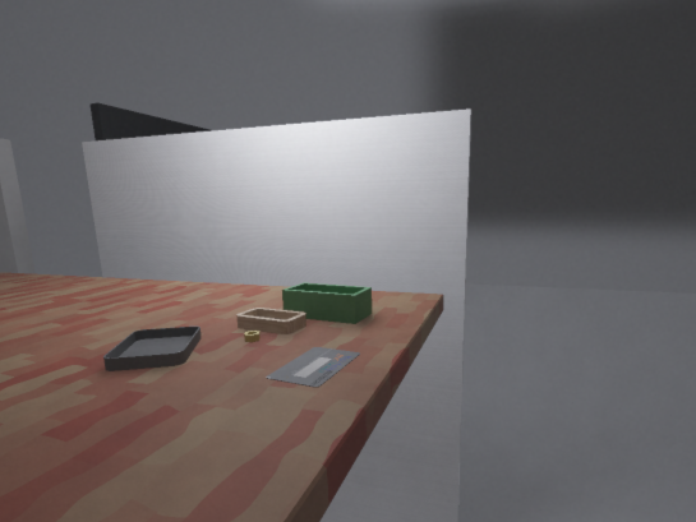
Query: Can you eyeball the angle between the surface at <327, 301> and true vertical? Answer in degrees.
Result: 0
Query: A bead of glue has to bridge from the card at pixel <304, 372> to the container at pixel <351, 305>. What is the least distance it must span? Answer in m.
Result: 0.093
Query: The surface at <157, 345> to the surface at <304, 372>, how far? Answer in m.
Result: 0.189
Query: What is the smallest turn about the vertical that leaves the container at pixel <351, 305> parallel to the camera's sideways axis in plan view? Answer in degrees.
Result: 26
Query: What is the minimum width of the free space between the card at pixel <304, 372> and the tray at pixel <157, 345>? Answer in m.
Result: 0.096
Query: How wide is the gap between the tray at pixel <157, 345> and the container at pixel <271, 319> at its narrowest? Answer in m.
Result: 0.048
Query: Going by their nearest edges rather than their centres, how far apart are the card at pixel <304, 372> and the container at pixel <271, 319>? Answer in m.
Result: 0.061
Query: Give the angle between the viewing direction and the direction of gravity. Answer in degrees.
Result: 82
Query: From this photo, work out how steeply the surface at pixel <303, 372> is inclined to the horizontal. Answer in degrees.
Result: 0
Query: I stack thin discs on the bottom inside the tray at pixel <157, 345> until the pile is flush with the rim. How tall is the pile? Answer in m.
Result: 0.011
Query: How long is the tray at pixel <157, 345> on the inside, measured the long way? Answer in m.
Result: 0.090
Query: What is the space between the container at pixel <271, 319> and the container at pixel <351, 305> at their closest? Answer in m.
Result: 0.022
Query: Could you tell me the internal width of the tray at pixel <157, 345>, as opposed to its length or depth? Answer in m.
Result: 0.068
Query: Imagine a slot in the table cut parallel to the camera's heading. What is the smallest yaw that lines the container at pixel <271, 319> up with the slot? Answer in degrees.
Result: 62
